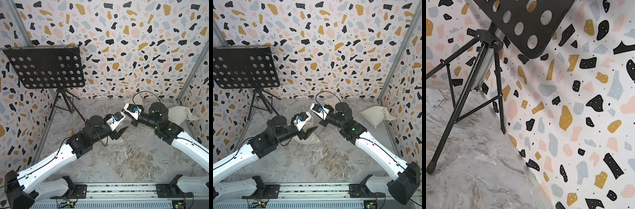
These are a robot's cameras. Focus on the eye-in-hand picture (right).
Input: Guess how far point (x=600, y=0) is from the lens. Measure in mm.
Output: 585 millimeters.
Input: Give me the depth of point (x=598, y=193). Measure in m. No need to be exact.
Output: 0.57 meters.
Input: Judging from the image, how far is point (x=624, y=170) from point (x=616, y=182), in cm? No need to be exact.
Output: 3 centimeters.
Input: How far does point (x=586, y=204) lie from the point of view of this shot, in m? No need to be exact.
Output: 0.59 meters.
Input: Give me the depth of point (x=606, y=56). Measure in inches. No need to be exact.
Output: 22 inches.
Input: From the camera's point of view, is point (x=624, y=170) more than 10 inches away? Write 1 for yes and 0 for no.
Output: 1
